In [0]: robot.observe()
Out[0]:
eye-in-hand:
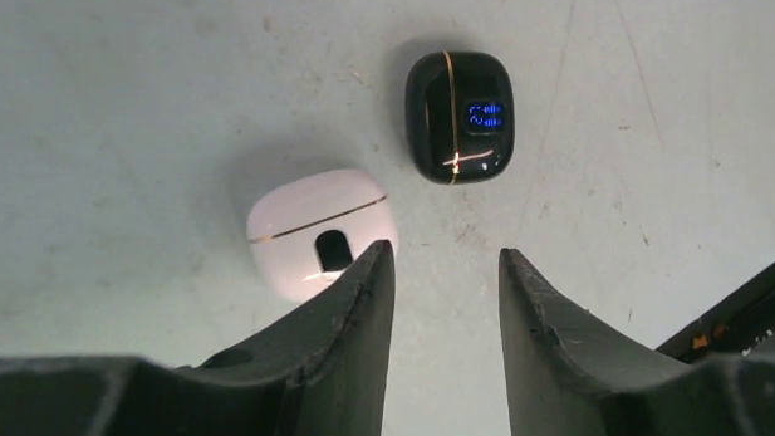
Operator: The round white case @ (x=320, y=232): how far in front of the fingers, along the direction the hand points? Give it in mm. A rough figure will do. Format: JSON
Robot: {"result_mm": 32}
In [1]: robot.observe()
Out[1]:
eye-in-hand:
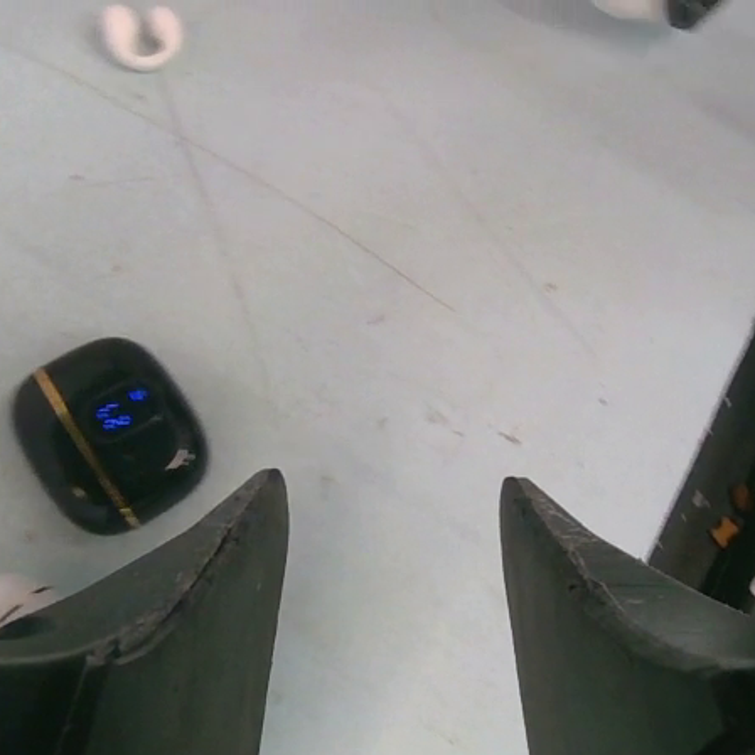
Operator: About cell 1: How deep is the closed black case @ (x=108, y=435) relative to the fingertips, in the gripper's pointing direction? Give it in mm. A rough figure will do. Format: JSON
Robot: {"result_mm": 36}
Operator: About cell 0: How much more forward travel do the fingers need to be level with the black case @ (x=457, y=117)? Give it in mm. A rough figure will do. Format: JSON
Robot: {"result_mm": 75}
